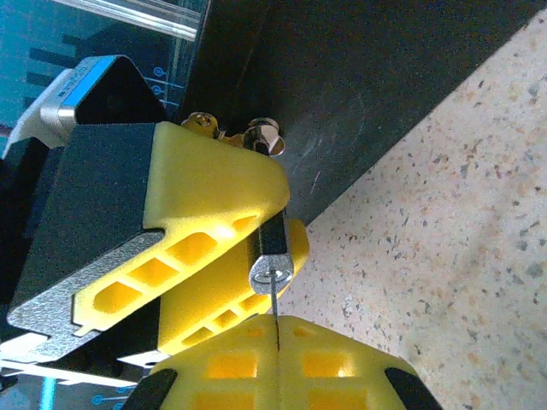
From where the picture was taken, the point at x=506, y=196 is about 93mm away.
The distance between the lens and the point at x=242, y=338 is 76mm.
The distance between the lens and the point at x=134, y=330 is 107mm.
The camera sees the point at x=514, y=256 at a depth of 89mm.
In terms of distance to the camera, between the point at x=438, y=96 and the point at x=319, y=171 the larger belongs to the point at x=319, y=171.
